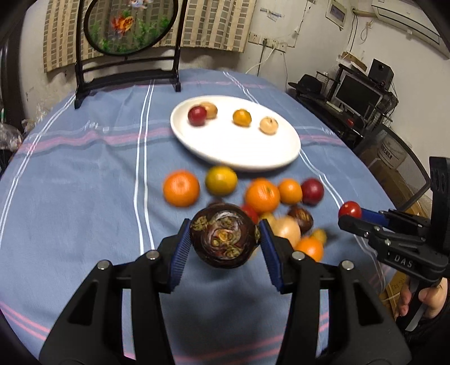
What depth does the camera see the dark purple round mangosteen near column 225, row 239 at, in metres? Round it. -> 0.11 metres
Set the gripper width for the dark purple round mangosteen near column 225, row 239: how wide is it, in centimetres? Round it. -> 5 centimetres
